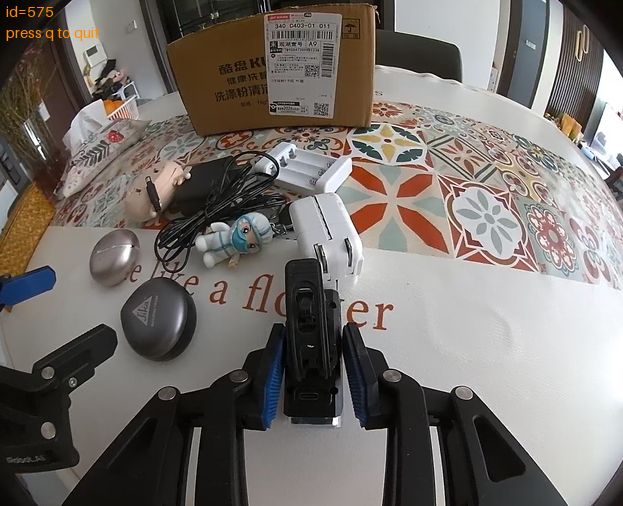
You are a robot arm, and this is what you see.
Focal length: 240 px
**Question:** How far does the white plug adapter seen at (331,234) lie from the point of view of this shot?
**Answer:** around 0.113m

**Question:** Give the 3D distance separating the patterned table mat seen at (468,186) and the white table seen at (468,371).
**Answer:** around 0.169m

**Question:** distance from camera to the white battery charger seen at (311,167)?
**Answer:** around 0.206m

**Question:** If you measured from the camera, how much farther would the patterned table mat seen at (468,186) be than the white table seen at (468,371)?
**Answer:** around 0.084m

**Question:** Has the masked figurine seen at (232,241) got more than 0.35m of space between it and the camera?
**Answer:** no

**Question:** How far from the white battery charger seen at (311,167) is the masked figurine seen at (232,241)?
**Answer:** around 0.103m

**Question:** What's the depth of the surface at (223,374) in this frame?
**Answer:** around 0.122m

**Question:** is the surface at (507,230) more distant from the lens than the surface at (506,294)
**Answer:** yes

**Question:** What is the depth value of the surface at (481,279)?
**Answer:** around 0.139m

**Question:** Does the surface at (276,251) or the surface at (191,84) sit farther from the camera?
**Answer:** the surface at (191,84)

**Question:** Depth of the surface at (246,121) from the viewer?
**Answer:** around 0.269m

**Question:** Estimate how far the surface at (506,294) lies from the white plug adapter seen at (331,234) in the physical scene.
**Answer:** around 0.135m

